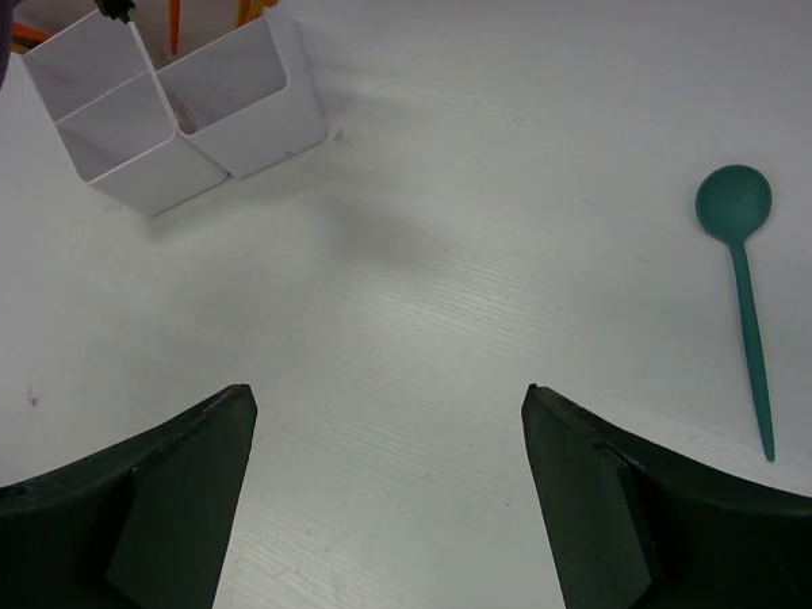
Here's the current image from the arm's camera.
(1) Sideways bump of the teal spoon @ (743, 272) with the gripper: trailing edge is left or right, camera view?
[1] right
[2] left
Solution: [2]
(2) For the quickest grab of the white containers @ (173, 108), should the gripper parked at the right or left edge of the picture be used?
[1] left
[2] right
Solution: [1]
